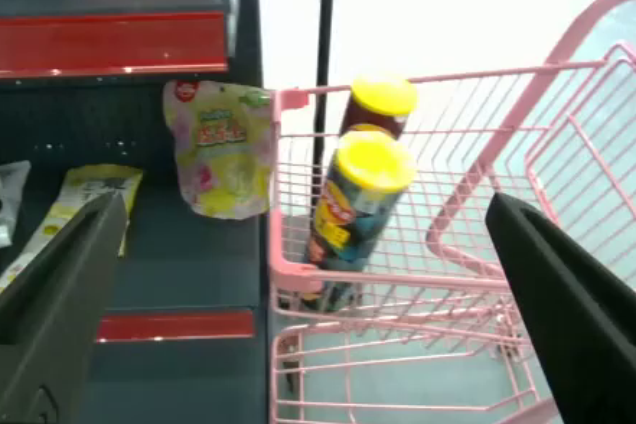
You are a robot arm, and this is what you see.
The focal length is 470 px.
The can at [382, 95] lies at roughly 18.0 inches from the camera.
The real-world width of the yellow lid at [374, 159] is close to 2.5 inches.
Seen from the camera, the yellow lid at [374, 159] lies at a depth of 14.9 inches.
